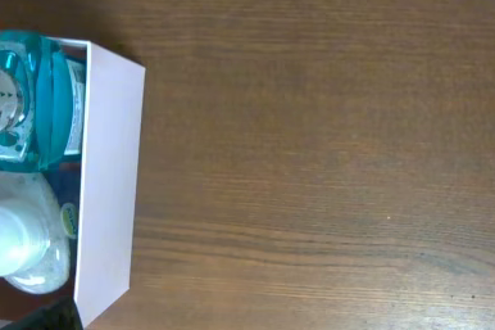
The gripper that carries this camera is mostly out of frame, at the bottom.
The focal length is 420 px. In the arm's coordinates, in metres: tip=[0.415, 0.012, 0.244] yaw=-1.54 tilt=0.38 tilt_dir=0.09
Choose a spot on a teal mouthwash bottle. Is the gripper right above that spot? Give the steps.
Teal mouthwash bottle: pixel (12, 98)
Spot straight below the gripper: (290, 194)
Gap right in the image ≈ -0.137 m
Gap up in the image ≈ 0.063 m
Image right, in the arm's axes = (cos(yaw), sin(yaw)) = (cos(-1.54), sin(-1.54)) = (0.031, -1.000)
Image up, in the arm's axes = (-sin(yaw), cos(yaw)) = (1.000, 0.031)
Move = gap right * image right + gap up * image up = -0.137 * (0.031, -1.000) + 0.063 * (1.000, 0.031) = (0.059, 0.139) m
Target = tip + move = (0.415, 0.012) + (0.059, 0.139) = (0.474, 0.151) m
Distance to move = sqrt(0.059^2 + 0.139^2) = 0.151 m
Lined up (within 0.02 m)? 0.151 >= 0.02, so no
